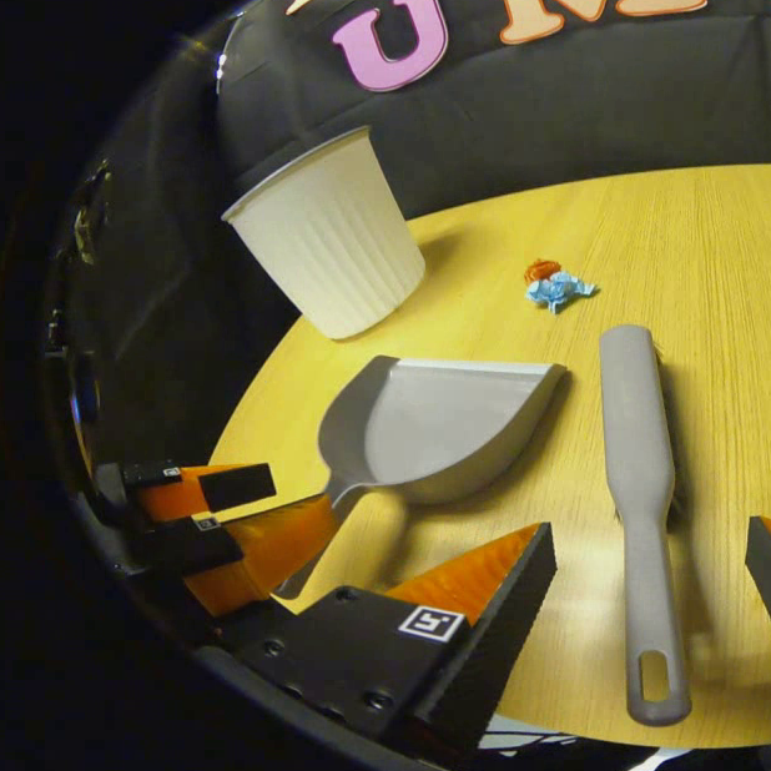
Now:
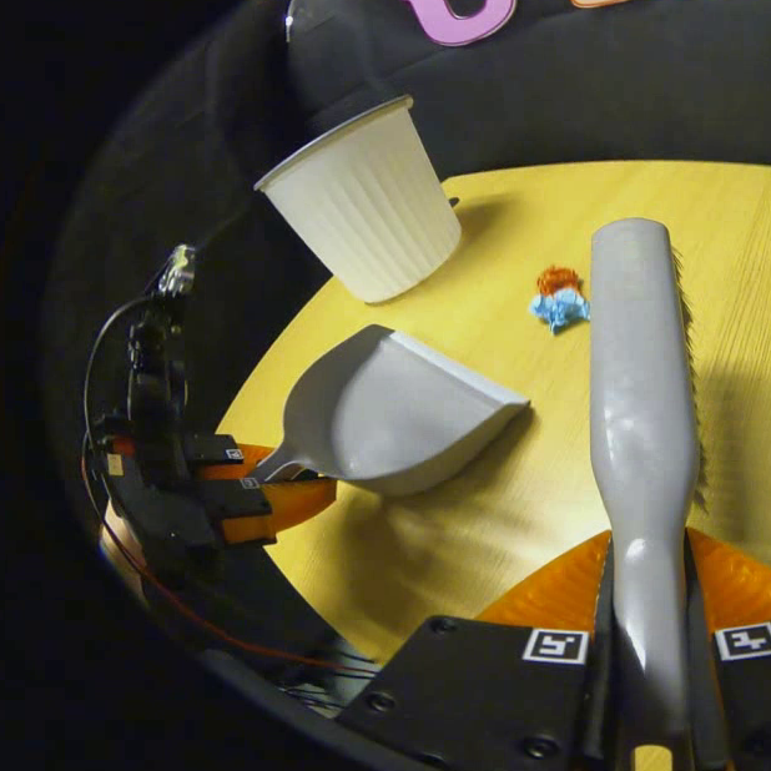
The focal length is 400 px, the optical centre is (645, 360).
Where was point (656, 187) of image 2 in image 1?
[600, 201]
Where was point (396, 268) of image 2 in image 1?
[366, 300]
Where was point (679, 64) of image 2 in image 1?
[600, 90]
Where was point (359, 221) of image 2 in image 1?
[333, 249]
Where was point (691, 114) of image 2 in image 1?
[615, 133]
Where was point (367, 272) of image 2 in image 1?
[337, 307]
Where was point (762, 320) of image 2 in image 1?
[735, 269]
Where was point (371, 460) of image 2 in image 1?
[393, 468]
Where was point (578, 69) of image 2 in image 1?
[509, 104]
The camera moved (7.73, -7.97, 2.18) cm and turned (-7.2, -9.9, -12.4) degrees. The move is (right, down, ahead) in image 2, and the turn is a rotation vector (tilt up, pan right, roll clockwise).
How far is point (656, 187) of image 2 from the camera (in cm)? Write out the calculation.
Match in image 1: (600, 201)
Lens distortion: too large to triangulate
Depth by eye ~ 49.5 cm
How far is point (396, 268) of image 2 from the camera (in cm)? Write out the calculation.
Match in image 1: (366, 300)
Lens distortion: too large to triangulate
Depth by eye ~ 43.4 cm
